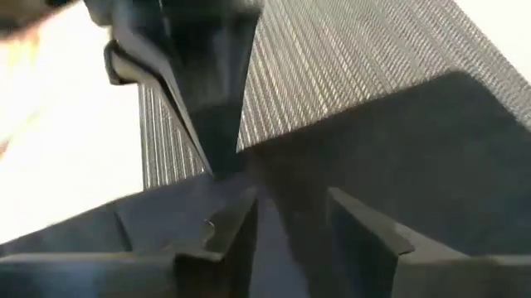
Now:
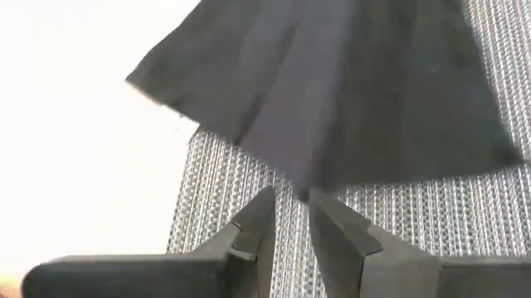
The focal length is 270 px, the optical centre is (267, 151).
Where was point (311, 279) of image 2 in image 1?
out of view
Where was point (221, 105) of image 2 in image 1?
out of view
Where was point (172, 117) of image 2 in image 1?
out of view
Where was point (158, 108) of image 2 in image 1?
out of view
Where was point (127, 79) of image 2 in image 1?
out of view
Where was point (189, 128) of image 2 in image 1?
out of view
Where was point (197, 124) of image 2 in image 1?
out of view
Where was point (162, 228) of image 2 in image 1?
out of view
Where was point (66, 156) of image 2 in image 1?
out of view
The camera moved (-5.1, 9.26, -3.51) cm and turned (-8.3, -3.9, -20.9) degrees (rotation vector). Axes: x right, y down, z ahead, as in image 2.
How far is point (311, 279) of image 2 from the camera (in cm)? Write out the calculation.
In image 1: out of view, so can't triangulate
Estimated depth ~ 18.7 cm
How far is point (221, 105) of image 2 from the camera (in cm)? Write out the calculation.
In image 1: out of view, so can't triangulate
Estimated depth ~ 22.2 cm
